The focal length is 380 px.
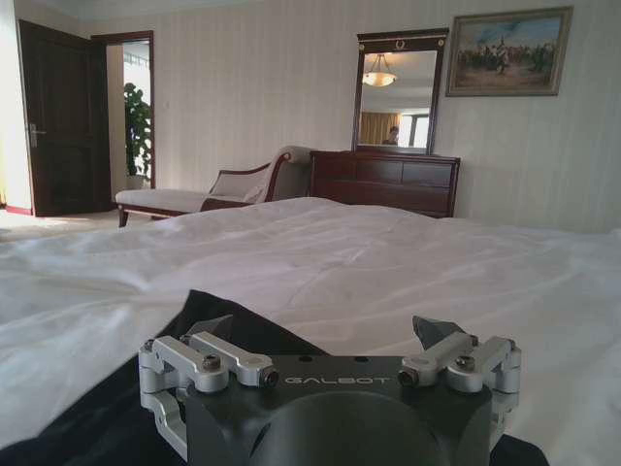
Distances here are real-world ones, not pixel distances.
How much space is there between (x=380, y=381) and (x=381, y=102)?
3474 millimetres

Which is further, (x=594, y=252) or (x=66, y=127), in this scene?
(x=66, y=127)

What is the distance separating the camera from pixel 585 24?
272.4 centimetres

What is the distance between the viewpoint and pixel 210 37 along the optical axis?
3872 mm

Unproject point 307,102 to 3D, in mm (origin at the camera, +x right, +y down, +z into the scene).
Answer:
(12, -1268, 3599)

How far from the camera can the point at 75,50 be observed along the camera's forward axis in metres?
4.24

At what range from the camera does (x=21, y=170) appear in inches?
157.53

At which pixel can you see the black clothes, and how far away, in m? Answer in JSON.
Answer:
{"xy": [88, 418], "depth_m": 0.227}

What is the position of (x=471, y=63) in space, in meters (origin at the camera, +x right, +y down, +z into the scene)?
(1.328, -1.386, 3.025)

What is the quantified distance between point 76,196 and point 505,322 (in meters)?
4.97

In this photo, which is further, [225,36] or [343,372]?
[225,36]

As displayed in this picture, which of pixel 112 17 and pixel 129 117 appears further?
pixel 129 117

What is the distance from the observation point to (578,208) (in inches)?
114.57

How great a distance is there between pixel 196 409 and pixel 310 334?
268mm

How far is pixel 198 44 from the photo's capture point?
12.920ft

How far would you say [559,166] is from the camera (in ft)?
9.57

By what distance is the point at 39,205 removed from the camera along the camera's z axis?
407.0 centimetres

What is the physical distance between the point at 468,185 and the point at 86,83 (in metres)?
4.32
